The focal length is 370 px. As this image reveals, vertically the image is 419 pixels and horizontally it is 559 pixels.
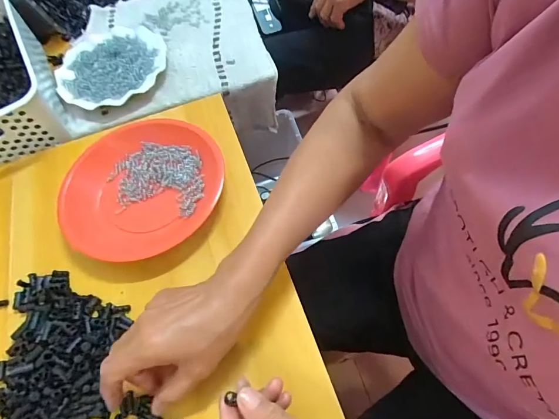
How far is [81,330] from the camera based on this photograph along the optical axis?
36.7 cm

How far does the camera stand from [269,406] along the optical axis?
0.907ft

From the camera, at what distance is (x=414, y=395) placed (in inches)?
18.32

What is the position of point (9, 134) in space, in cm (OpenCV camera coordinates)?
(-35.9, -10.0, 49.2)

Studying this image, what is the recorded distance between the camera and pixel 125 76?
0.593 meters

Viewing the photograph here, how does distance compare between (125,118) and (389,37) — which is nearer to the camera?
(125,118)

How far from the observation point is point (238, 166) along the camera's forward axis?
1.520 feet

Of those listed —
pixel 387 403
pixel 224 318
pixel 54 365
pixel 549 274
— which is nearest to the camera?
pixel 549 274

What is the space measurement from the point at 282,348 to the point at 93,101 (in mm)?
473

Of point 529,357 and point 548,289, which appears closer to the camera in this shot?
point 548,289

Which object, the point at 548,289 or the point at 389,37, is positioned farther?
the point at 389,37

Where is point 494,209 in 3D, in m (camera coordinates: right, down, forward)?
(0.123, 0.000, 0.212)

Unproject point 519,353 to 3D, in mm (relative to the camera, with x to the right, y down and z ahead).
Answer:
(144, 86, 222)

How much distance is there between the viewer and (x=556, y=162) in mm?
183

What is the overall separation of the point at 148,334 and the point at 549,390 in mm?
271

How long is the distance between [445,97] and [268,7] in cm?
58.4

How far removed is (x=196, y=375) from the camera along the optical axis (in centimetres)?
31.0

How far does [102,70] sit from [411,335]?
0.607 metres

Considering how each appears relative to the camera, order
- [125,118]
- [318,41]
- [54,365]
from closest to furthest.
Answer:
[54,365] < [125,118] < [318,41]

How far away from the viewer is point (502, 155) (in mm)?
204

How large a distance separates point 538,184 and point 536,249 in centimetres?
3.4

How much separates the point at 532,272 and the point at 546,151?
6.3cm

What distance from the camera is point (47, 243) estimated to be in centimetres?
42.9
